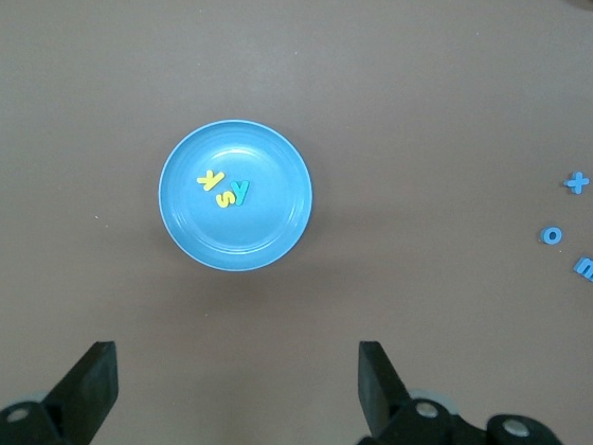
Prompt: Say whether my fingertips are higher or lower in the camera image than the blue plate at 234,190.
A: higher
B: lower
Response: B

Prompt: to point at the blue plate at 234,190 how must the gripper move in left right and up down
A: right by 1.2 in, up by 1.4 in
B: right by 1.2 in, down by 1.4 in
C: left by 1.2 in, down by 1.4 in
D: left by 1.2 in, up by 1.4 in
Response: D

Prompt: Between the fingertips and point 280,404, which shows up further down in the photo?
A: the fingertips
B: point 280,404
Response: B

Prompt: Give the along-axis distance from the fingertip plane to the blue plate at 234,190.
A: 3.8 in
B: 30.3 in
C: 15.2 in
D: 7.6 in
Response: C

